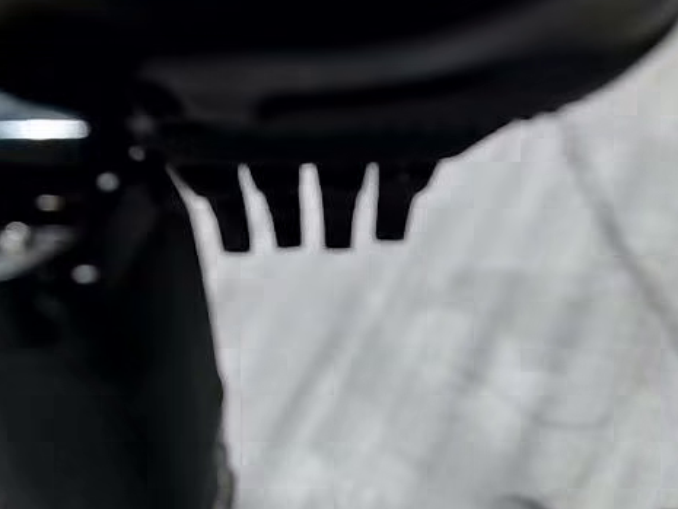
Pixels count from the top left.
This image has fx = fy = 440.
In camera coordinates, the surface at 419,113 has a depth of 2.5 inches.
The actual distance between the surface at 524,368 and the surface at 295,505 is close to 14.7 inches.
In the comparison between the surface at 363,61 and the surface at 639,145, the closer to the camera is the surface at 363,61.
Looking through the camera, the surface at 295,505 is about 24.6 inches away.
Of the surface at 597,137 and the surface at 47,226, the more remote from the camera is the surface at 597,137.
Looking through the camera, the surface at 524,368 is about 24.2 inches away.
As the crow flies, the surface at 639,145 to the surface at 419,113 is 30.4 inches.
